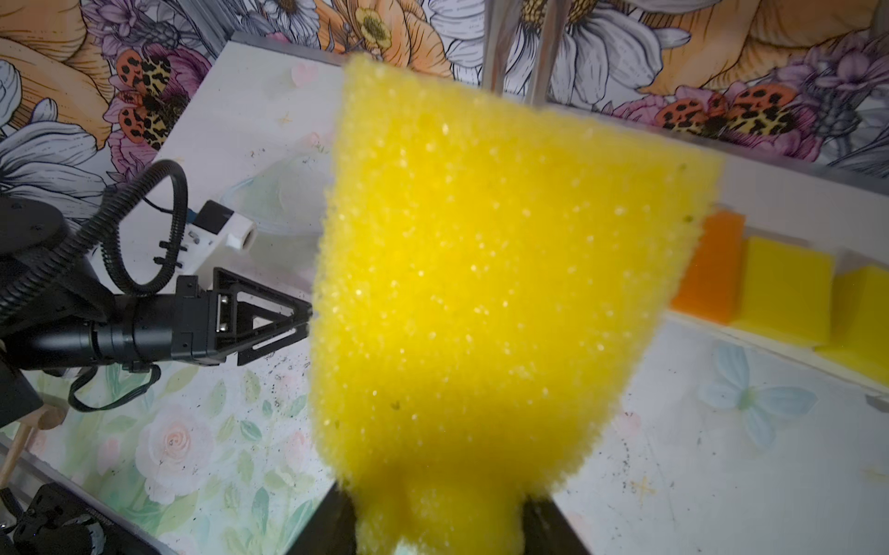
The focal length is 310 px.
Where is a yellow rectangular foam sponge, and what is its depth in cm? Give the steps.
Pixel: (788, 272)
Edge pixels: (778, 340), (795, 245)
Size in pixels = √((795 − 778)² + (340 − 245)²) = 97 px
Actual size ≈ 8.7 cm
Distance from the camera = focal length × actual size ÷ size in pixels = 310 × 8.7 ÷ 97 = 27.8 cm
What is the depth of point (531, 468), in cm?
7.4
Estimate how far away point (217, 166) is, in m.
0.508
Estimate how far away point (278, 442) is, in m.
0.394
